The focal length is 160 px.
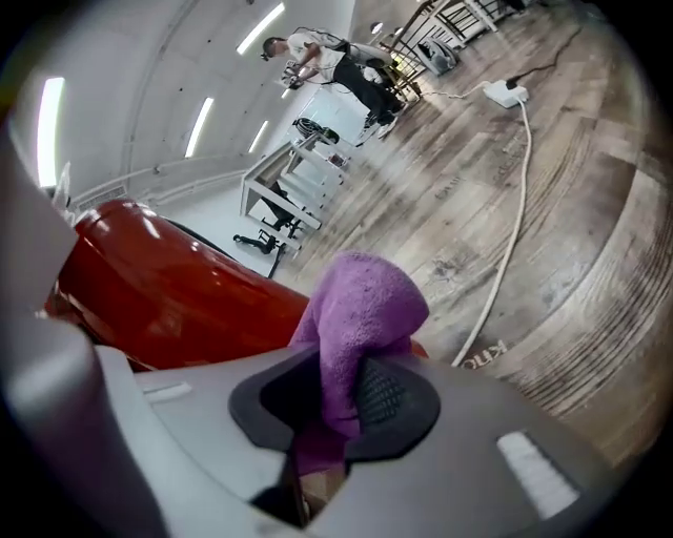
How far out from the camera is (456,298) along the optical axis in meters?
0.203

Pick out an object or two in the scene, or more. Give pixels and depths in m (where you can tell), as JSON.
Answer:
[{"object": "red steel fire extinguisher", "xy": [158, 298]}, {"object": "wooden floor", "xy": [546, 209]}, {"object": "purple terry cloth", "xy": [362, 298], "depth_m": 0.090}]

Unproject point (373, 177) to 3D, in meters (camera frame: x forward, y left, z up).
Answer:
(0.817, -0.189, 0.494)

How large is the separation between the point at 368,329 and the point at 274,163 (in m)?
1.683

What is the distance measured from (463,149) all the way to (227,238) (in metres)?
3.864

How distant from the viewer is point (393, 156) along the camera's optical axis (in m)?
0.722

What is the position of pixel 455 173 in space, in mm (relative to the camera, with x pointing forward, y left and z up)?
(306, -281, 222)

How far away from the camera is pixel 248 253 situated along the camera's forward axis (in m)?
3.140

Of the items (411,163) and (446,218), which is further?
(411,163)

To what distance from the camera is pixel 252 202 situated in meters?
1.454

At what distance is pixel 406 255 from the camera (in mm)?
337

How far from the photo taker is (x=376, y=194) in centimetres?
65.1

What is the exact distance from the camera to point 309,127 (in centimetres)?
211.0

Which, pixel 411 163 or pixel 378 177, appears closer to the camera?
pixel 411 163

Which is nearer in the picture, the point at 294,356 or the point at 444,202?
the point at 294,356

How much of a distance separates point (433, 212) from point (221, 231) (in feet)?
12.770

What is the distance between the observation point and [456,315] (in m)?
0.191

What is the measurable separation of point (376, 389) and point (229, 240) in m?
3.840
